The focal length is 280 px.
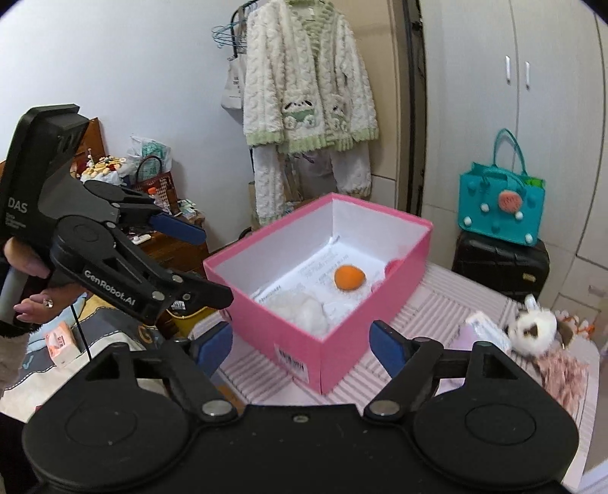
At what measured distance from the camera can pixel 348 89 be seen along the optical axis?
3.258 ft

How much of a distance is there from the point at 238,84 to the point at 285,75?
0.515 m

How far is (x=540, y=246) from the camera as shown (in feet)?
2.353

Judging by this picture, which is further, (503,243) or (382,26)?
(382,26)

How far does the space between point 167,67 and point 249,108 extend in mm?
676

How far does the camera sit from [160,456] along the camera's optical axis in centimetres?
3.7

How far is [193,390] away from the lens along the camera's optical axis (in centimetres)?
6.2

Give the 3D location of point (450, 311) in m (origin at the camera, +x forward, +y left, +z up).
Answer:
(0.399, -0.238, -0.077)

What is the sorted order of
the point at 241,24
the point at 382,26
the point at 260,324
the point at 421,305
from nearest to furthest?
the point at 260,324 → the point at 421,305 → the point at 382,26 → the point at 241,24

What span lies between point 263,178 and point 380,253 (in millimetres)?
684

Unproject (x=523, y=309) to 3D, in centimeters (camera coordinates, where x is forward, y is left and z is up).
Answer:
(30.2, -31.5, -6.6)

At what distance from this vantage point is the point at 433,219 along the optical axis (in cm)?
108.4

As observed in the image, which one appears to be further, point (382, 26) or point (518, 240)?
point (382, 26)

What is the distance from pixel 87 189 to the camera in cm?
18.3

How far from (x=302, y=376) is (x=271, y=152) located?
0.878m

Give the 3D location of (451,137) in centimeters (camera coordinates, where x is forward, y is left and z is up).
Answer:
(86.9, -56.5, 46.6)

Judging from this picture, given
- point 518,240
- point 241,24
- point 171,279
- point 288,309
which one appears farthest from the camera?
point 241,24

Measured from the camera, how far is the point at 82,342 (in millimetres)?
672

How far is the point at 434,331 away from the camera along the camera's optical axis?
1.218ft

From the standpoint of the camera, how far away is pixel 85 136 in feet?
2.947

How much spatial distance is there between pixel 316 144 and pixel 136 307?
38.45 inches

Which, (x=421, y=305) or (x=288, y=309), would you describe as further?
(x=421, y=305)

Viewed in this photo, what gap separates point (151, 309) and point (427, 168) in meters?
1.115
